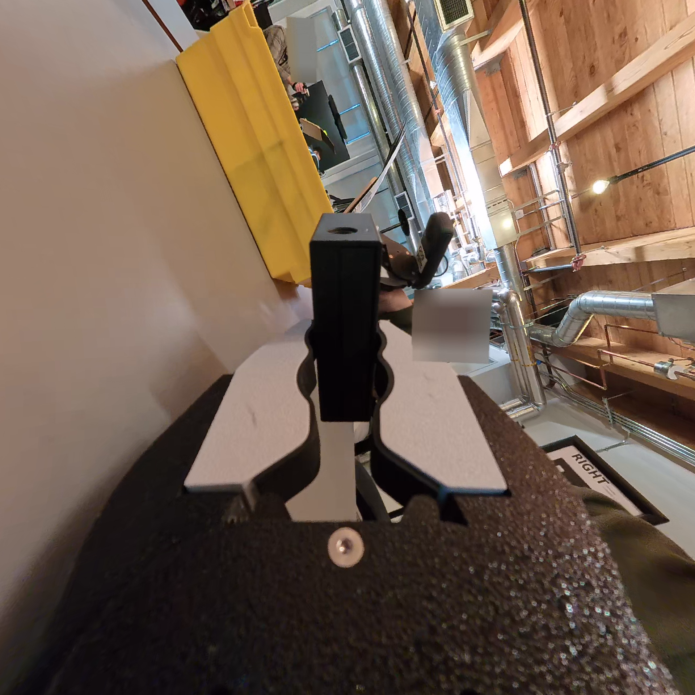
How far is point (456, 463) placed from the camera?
6.7 centimetres

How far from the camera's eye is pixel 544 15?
9.044 feet

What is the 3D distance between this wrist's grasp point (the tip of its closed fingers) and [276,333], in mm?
173

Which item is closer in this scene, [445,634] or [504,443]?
[445,634]

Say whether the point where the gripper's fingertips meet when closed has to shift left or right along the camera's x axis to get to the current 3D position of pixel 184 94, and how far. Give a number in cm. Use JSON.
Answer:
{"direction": "left", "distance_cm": 17.6}

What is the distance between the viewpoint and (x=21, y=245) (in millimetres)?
91

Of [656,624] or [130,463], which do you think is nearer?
[130,463]

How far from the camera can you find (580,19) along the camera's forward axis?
247.3 cm

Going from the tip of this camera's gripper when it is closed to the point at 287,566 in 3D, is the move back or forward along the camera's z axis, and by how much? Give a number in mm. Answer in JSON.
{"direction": "back", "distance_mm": 96}

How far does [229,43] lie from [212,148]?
107 mm

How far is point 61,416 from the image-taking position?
8.3 cm

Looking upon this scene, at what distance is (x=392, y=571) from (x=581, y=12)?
4206 mm

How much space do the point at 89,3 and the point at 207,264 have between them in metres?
0.18

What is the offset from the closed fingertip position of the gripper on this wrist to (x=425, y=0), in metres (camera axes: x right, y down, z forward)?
(0.795, -3.529, 2.828)

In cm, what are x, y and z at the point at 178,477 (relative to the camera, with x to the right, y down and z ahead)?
(-3.7, 2.9, 6.4)

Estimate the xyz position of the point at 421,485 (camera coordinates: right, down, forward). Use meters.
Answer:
(0.017, 0.031, 0.065)

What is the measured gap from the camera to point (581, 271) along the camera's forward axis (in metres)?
3.50

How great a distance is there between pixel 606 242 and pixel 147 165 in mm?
4089

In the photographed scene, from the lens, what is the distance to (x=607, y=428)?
3213mm

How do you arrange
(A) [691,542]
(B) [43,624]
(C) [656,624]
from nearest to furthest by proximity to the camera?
(B) [43,624] → (C) [656,624] → (A) [691,542]

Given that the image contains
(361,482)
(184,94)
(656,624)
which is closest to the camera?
(656,624)

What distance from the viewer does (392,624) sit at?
4.1 cm

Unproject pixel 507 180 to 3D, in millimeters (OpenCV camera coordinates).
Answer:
(2083, -2173, 3800)

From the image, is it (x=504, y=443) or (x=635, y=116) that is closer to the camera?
(x=504, y=443)

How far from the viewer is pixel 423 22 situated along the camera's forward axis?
313.4cm

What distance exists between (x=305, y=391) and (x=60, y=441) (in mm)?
68

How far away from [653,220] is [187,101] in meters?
3.69
